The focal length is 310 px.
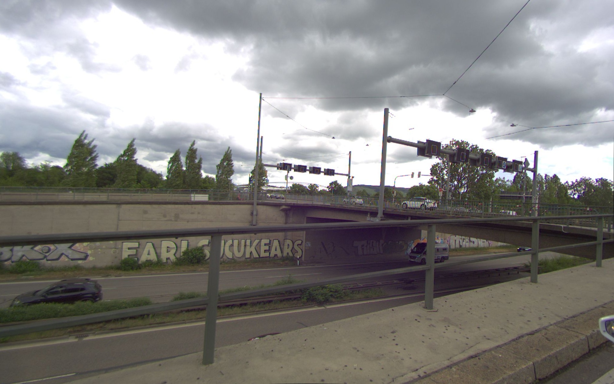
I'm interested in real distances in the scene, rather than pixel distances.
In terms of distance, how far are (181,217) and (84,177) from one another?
65.8ft

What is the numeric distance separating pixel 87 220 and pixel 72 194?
697 centimetres

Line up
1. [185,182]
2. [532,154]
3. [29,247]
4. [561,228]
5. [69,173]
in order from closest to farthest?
1. [561,228]
2. [29,247]
3. [69,173]
4. [532,154]
5. [185,182]

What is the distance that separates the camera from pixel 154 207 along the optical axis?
30342mm

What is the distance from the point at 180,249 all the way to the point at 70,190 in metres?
12.9

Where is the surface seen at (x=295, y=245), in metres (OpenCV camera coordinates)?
(-1.71, 6.01, 38.16)

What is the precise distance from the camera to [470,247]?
56.4 metres

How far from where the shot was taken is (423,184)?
7460cm

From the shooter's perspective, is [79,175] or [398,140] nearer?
[398,140]

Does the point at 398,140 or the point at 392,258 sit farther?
the point at 392,258

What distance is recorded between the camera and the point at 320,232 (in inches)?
1560

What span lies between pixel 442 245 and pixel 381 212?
68.0 ft

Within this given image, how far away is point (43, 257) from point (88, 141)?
2083 centimetres

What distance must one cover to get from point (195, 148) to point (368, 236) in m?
29.1

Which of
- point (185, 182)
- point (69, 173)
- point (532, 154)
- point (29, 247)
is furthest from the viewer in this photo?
point (185, 182)

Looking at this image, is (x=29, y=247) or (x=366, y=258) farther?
(x=366, y=258)

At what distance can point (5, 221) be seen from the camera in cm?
2500

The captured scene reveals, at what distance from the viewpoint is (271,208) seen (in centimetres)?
3646

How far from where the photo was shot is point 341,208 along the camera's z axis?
3215 cm

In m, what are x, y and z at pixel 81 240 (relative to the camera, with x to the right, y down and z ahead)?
(-19.90, 3.89, 27.49)

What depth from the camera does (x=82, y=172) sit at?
36004 mm

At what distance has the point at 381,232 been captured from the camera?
148 feet

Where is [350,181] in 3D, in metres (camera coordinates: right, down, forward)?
(8.37, -2.47, 64.30)
